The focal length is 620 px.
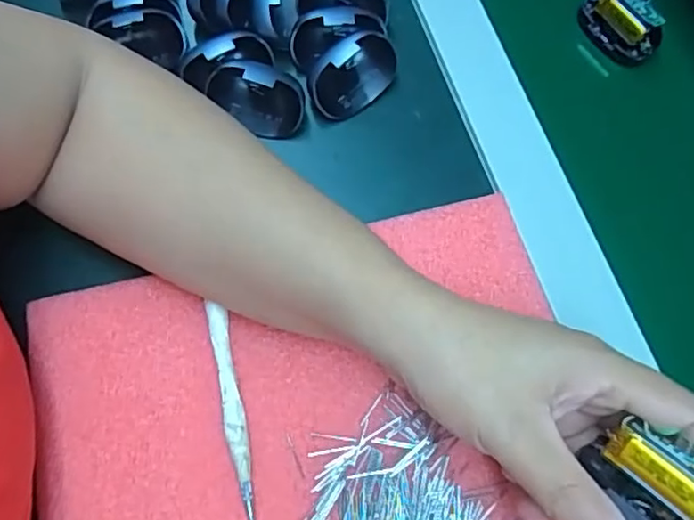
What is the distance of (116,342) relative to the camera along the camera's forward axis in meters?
0.31

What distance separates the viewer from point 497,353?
0.836ft

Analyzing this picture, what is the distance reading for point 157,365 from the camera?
0.31 meters

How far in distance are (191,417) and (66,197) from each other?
12.4 centimetres

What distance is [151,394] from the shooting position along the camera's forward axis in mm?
308

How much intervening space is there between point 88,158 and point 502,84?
251mm

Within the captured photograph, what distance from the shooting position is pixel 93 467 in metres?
0.30

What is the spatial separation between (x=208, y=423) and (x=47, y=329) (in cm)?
9.6

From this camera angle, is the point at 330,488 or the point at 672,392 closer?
the point at 672,392

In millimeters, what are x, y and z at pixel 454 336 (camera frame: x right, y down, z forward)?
(43, 29, 258)

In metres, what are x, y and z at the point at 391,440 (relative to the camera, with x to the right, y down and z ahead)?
(0.020, 0.083, 0.306)

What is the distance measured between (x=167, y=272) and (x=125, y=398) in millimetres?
65

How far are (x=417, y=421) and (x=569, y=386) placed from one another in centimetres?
8.3

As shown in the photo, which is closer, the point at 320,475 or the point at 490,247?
the point at 320,475

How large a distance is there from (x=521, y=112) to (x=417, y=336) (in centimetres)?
18.6

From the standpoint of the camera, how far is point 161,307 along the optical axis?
0.32 meters

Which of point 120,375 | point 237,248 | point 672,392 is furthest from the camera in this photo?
point 120,375

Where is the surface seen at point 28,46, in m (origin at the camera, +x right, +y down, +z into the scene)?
(-0.148, -0.099, 0.267)

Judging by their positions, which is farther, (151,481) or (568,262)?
(568,262)

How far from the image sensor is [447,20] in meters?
0.40

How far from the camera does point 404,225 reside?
339mm

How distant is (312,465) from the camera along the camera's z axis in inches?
11.92

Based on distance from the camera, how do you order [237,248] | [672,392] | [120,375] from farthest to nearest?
1. [120,375]
2. [237,248]
3. [672,392]
